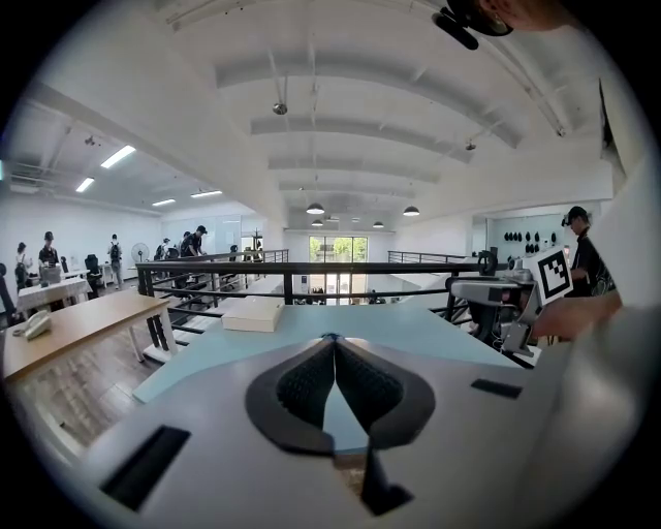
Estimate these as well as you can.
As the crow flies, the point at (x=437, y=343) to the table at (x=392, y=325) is 225 millimetres.
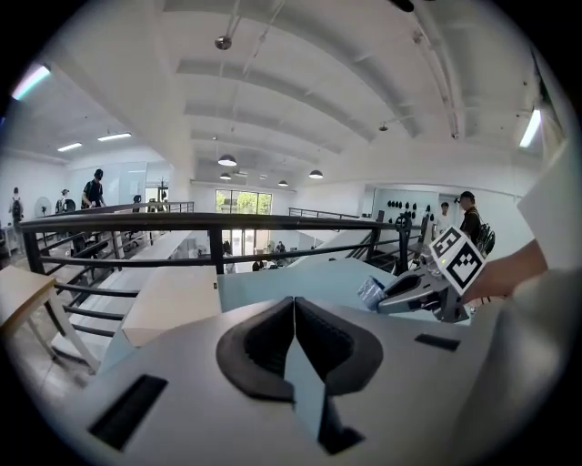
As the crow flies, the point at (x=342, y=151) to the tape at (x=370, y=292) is 6258 millimetres.
